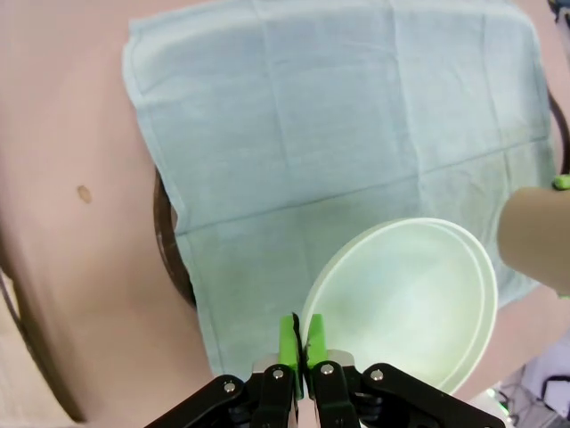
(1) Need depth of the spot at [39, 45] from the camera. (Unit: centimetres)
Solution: 17.5 cm
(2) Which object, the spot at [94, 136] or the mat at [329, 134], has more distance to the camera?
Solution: the mat at [329, 134]
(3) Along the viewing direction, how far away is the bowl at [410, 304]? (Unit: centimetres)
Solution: 16.9 cm
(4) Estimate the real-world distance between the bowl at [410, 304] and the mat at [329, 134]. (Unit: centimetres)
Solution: 13.8 cm
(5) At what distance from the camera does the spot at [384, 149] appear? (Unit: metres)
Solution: 0.248 m
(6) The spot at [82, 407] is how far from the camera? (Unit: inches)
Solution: 9.0 in
